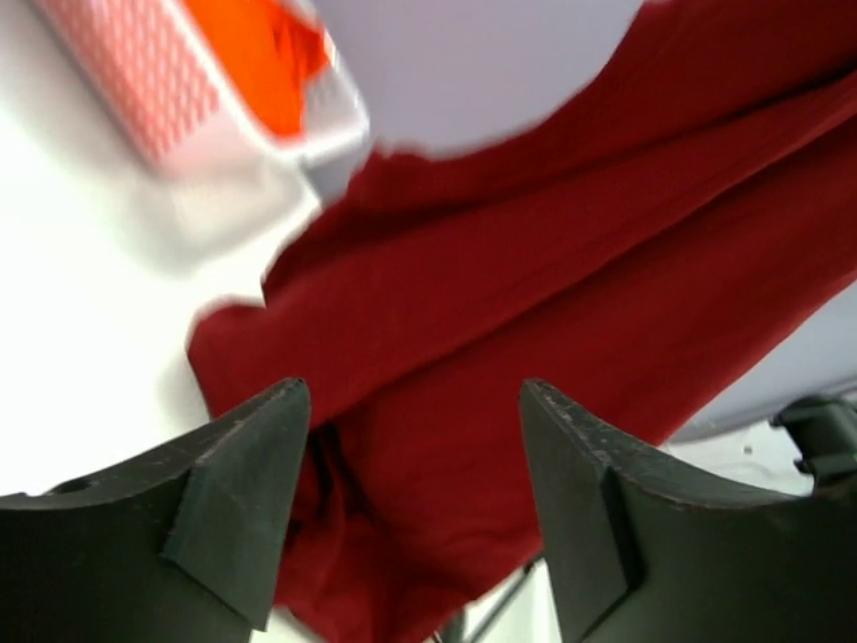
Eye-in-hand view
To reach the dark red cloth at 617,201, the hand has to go right.
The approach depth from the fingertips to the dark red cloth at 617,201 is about 13.3 cm.
